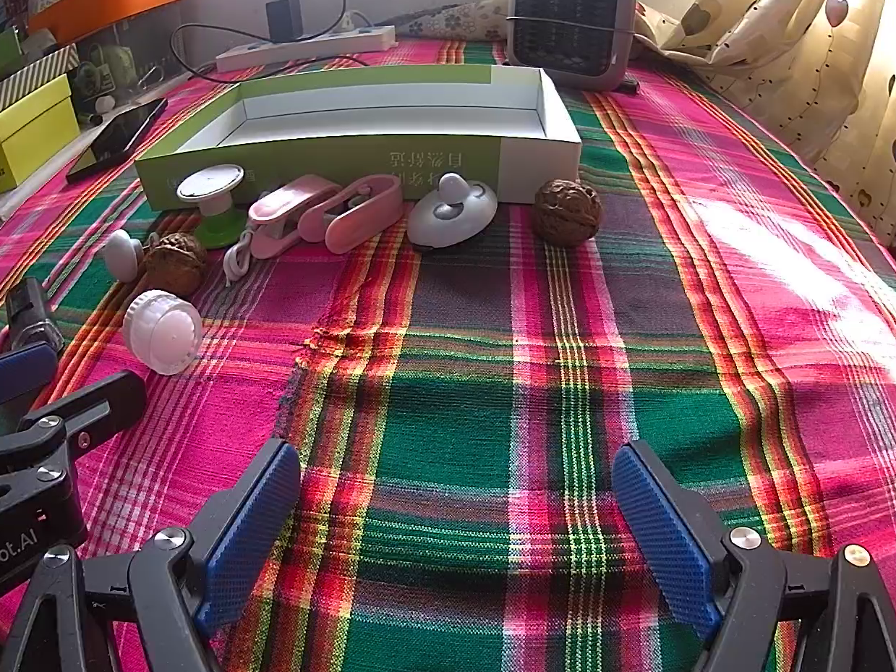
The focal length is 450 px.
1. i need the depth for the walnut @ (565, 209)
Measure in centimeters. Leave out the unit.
17.2
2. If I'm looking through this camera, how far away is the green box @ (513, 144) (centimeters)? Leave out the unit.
18.6
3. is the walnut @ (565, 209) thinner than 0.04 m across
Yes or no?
Yes.
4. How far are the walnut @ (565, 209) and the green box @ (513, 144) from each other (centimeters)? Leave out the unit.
4.1
